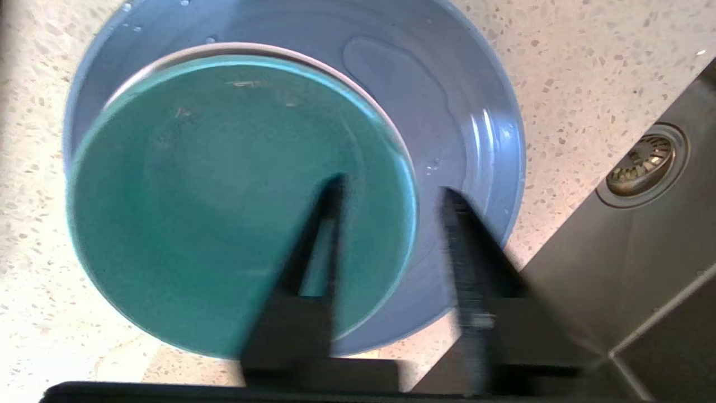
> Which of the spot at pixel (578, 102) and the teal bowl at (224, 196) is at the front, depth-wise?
The teal bowl at (224, 196).
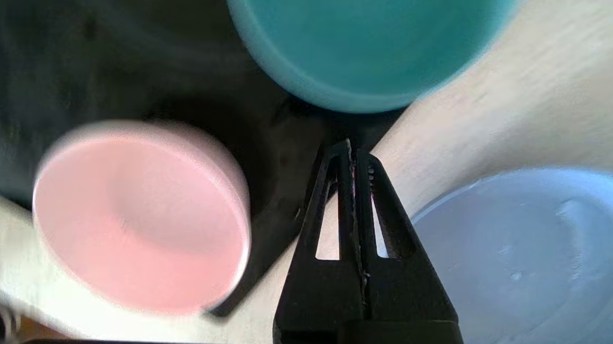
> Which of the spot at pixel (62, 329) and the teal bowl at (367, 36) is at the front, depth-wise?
The teal bowl at (367, 36).
